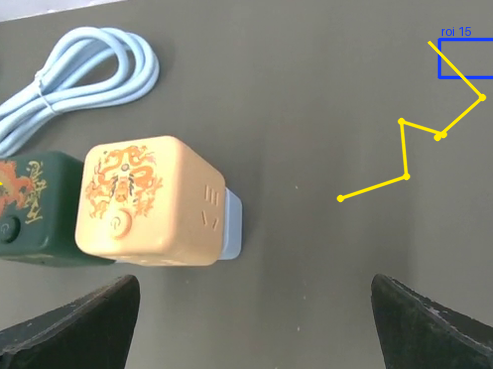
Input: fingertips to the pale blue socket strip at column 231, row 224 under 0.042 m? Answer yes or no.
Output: no
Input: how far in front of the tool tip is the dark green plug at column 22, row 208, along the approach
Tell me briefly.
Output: About 0.060 m, forward only.
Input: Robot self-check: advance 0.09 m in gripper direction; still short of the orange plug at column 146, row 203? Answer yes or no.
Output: no
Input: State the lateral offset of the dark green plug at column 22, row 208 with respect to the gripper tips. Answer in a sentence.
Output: My estimate is 0.124 m left.
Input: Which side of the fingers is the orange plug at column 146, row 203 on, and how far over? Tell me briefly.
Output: Roughly 0.051 m left.
